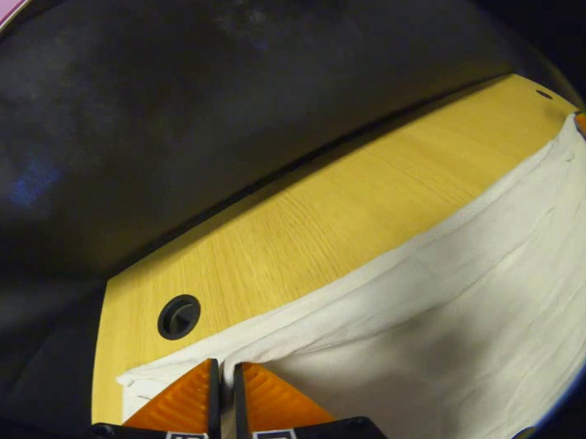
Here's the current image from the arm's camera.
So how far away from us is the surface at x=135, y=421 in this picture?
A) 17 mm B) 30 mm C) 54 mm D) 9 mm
C
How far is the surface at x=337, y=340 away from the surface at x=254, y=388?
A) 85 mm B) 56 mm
B
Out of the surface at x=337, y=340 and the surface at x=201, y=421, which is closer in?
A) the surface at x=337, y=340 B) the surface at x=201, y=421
B
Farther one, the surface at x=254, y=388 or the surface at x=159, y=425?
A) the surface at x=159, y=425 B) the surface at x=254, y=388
B
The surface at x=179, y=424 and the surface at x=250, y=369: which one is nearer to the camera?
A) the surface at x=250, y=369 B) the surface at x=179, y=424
B
